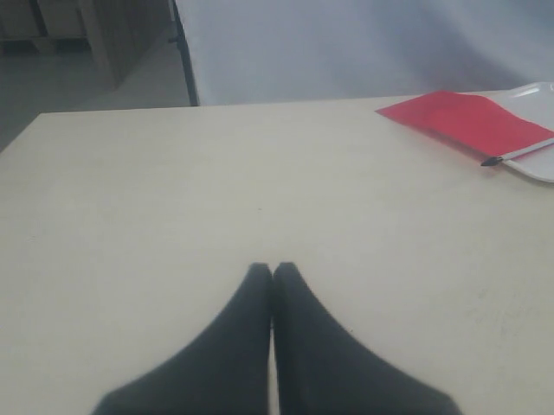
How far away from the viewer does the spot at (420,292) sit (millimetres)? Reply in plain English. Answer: Measured from the camera, the spot at (420,292) is 339 millimetres away.
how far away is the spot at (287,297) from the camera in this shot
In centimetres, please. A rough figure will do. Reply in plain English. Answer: In camera coordinates, the spot at (287,297) has a depth of 9 centimetres.
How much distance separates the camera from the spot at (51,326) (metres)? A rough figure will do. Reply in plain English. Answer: The spot at (51,326) lies at roughly 0.33 metres from the camera.
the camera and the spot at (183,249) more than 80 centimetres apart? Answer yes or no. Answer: No.
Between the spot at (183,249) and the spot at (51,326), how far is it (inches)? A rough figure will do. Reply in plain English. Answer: The distance separating the spot at (51,326) and the spot at (183,249) is roughly 5 inches.
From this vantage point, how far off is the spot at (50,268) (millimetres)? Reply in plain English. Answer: The z-distance from the camera to the spot at (50,268) is 387 millimetres.
